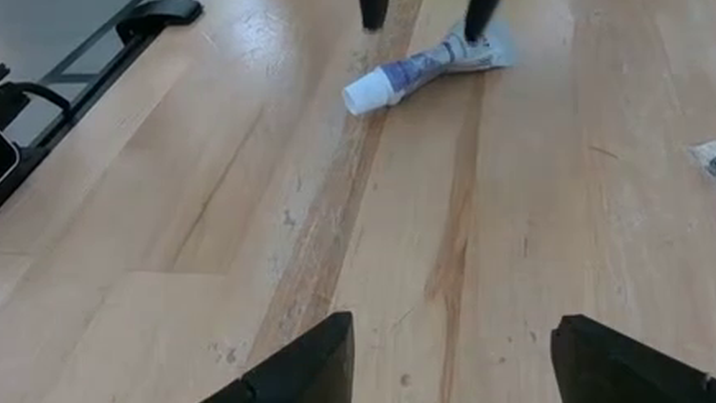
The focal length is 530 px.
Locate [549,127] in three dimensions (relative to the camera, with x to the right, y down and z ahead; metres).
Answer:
(0.090, -0.035, 0.247)

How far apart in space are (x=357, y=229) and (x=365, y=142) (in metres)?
0.058

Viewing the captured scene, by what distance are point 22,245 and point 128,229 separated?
0.164ft

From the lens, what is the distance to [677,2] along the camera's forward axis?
0.309 m

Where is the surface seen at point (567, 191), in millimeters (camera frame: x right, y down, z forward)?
(86, -4, 214)

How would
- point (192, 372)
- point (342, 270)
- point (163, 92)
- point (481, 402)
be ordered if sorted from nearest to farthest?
1. point (481, 402)
2. point (192, 372)
3. point (342, 270)
4. point (163, 92)

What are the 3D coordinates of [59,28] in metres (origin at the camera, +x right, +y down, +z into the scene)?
(-1.172, -0.677, 2.239)

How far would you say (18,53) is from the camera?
2.129m

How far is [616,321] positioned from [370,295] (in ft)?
0.279

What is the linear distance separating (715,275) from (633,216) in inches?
1.43

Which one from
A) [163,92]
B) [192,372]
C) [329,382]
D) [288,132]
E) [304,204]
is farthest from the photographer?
[163,92]

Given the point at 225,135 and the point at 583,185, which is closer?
the point at 583,185

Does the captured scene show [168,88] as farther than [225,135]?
Yes

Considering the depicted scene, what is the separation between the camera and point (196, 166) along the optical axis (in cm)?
27.2

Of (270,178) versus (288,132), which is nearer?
(270,178)

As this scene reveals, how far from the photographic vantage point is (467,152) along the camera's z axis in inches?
9.57

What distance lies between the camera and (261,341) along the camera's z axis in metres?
0.188

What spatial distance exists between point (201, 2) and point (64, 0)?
2.414m

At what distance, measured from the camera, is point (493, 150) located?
0.790ft

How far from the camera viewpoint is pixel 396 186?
23.5 centimetres

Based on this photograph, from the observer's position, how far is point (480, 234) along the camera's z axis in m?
0.206

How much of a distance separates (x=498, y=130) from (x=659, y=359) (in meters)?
0.185

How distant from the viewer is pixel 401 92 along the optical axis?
0.267 metres
